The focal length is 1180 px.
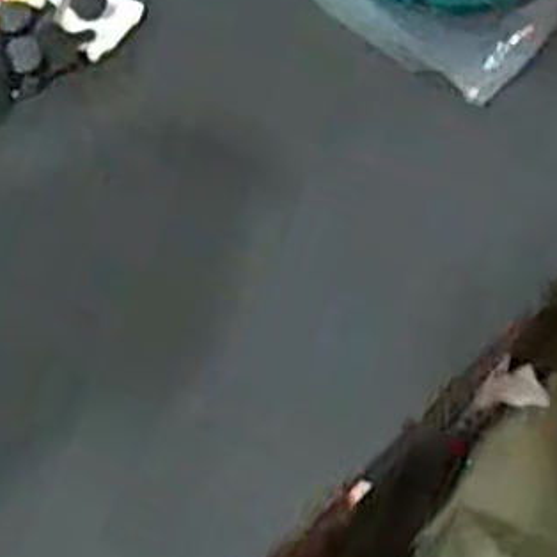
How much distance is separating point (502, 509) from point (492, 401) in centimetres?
5.8

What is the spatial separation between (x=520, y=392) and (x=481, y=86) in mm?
343

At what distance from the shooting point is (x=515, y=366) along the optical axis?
693 mm

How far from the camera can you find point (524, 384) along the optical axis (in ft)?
2.246

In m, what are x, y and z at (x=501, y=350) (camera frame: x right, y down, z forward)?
(0.125, 0.040, 0.692)

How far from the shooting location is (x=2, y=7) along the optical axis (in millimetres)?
358

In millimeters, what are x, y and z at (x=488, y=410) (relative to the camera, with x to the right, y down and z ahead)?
(116, 72, 681)

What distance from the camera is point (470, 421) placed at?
26.68 inches

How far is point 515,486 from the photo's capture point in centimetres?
67.0

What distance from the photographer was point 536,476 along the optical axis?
0.675 meters

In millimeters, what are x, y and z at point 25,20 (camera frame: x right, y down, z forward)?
(-79, -80, 359)

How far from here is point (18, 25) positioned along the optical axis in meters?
0.356

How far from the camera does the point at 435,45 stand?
37.6 centimetres

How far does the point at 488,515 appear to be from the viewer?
66.5cm
